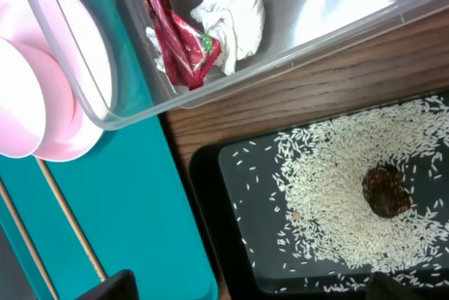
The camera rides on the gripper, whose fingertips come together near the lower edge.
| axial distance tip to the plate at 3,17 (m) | 0.290 |
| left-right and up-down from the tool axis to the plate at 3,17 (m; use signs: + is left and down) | [0.261, -0.084] |
